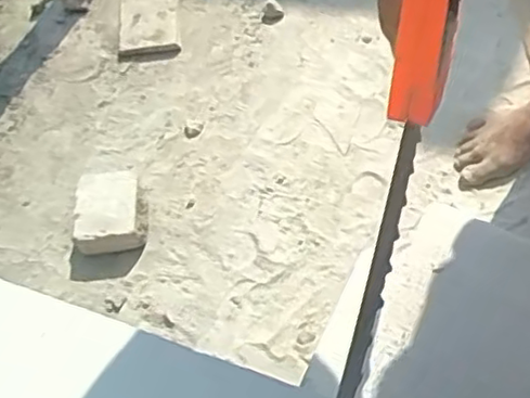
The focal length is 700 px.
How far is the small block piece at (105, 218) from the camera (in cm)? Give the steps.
Edge pixels: (109, 172), (109, 254)
Actual span ≈ 11.6 cm
Apparent span = 254 − 172 = 82 px
Depth = focal length × actual span ÷ apparent span = 700 × 11.6 ÷ 82 = 99.0 cm
